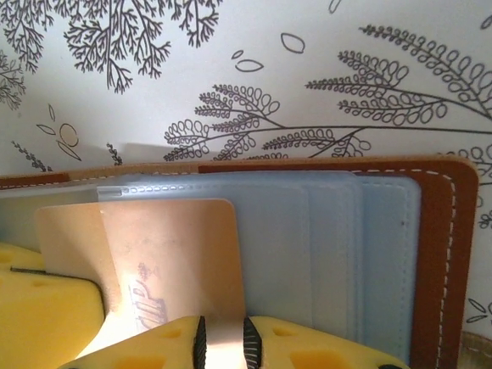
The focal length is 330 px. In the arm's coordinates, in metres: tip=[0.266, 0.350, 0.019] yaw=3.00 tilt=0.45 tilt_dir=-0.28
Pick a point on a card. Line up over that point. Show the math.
Card: pixel (176, 254)
Where the gripper would land: (228, 329)
Gap right in the picture ≈ -0.013 m
Gap up in the picture ≈ 0.024 m
Picture right, in the arm's axes = (cos(yaw), sin(yaw)) = (cos(3.00), sin(3.00)) = (-0.990, 0.141)
Picture up, in the arm's axes = (-sin(yaw), cos(yaw)) = (-0.141, -0.990)
Move = gap right · picture right + gap up · picture up = -0.013 · (-0.990, 0.141) + 0.024 · (-0.141, -0.990) = (0.009, -0.026) m
New position = tip + move = (0.266, 0.350) + (0.009, -0.026) = (0.275, 0.324) m
Length of the move = √(0.009² + (-0.026)²) = 0.028 m
Already lined up (within 0.02 m)? 0.028 ≥ 0.02, so no
